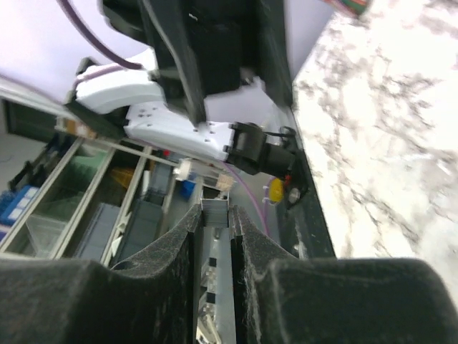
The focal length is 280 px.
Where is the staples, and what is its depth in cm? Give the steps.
Location: (215, 212)
Edges: (214, 226), (215, 199)
Span in the image = √((215 - 214)² + (226 - 199)²) = 27 px
Real span ≈ 1.3 cm
Distance from the camera = focal length · real span / span in the image = 280 · 1.3 / 27 = 13.5 cm
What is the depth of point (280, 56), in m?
0.150
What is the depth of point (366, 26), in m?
0.478
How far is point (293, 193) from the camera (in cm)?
54.3
